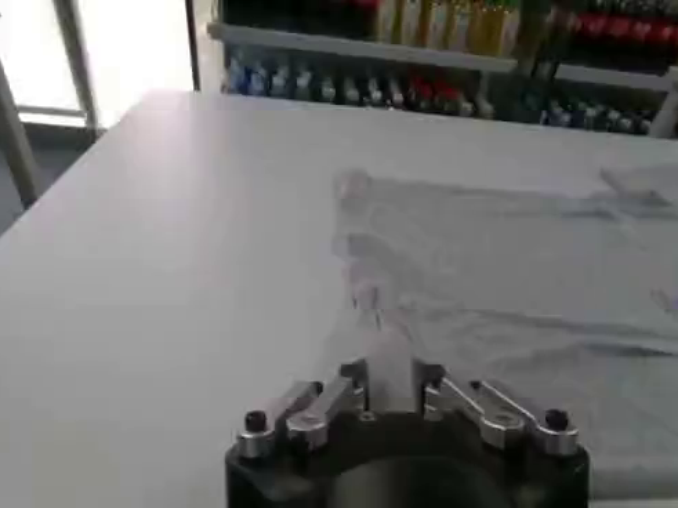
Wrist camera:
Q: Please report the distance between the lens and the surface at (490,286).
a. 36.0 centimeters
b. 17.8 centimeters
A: a.
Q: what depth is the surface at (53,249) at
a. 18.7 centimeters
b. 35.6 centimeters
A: b.
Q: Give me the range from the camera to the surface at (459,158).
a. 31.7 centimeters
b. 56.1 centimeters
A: b.
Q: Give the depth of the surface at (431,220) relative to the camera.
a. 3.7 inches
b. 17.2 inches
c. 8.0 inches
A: b.
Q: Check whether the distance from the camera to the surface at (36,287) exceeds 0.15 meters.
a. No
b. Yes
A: b.
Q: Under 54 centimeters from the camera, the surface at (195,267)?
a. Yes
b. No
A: a.
